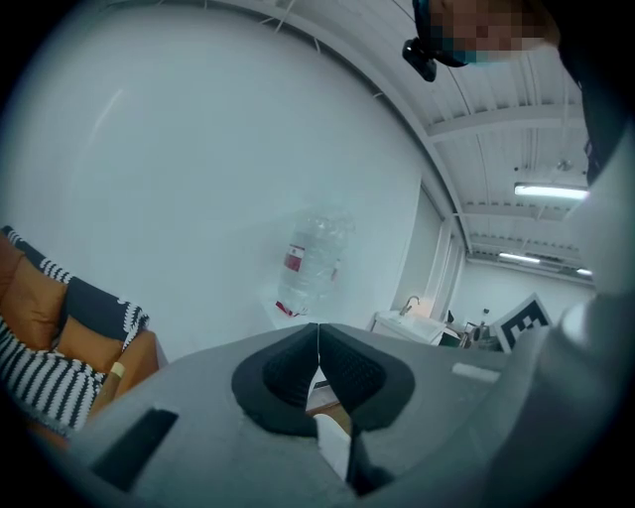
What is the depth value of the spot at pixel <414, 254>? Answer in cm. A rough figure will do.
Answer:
185 cm
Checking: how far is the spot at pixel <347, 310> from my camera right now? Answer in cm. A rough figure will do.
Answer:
108 cm
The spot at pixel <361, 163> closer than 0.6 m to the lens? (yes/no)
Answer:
No
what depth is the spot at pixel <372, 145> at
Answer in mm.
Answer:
1016 mm
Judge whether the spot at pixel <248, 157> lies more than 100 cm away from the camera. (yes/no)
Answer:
No
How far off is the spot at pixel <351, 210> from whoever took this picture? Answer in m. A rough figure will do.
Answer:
0.97 m
